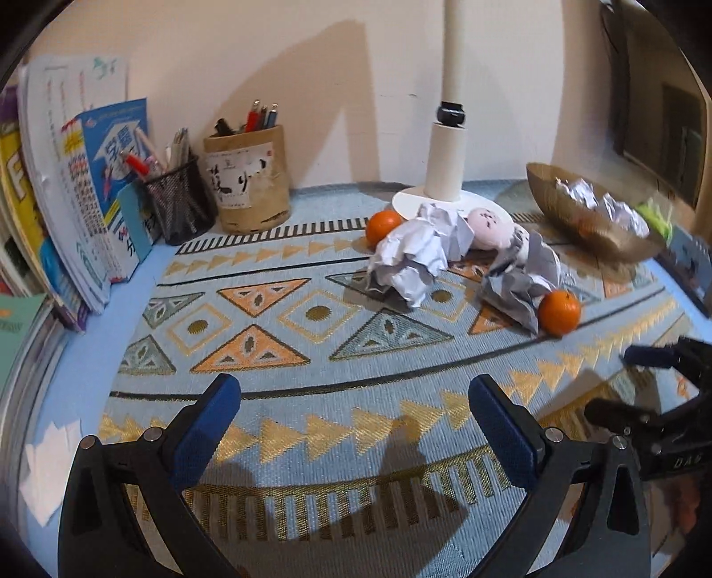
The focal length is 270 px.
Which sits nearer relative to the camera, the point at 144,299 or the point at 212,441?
the point at 212,441

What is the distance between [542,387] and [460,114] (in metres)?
0.298

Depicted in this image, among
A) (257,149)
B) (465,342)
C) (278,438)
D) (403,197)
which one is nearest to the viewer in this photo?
(278,438)

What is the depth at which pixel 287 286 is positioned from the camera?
0.226 meters

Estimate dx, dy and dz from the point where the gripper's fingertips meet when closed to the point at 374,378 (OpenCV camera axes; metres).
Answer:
(0.013, 0.014, 0.029)

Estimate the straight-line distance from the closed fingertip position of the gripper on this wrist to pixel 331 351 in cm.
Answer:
4.8

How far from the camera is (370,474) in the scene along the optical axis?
116 mm

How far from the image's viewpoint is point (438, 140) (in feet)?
0.911

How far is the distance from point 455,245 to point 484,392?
0.514ft

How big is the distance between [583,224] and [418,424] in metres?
0.303

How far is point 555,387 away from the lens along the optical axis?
142 millimetres

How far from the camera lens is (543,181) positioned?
0.871ft

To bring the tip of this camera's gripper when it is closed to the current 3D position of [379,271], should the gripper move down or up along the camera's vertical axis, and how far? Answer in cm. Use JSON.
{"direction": "up", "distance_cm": 5.3}

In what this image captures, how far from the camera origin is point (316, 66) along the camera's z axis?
25.0cm

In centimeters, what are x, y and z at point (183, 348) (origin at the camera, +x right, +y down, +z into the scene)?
(-12.7, 3.9, 17.5)

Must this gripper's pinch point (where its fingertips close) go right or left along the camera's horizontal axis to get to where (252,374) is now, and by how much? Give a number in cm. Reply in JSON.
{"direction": "left", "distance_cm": 6.4}

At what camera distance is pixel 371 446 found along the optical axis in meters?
0.127

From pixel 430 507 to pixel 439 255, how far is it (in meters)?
0.159

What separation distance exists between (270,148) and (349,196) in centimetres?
14.6

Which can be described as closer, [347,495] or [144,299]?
[347,495]

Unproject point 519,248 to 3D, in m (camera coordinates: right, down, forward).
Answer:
(0.129, -0.038, 0.182)

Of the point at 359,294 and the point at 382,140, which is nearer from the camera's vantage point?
the point at 359,294

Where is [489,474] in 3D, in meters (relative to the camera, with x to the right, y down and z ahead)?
(0.071, 0.093, 0.109)

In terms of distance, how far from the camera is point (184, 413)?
72 mm

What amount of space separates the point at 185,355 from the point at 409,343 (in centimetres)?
16.1

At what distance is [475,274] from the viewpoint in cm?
23.5

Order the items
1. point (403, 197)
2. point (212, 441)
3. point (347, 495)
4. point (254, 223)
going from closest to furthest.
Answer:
1. point (212, 441)
2. point (347, 495)
3. point (254, 223)
4. point (403, 197)
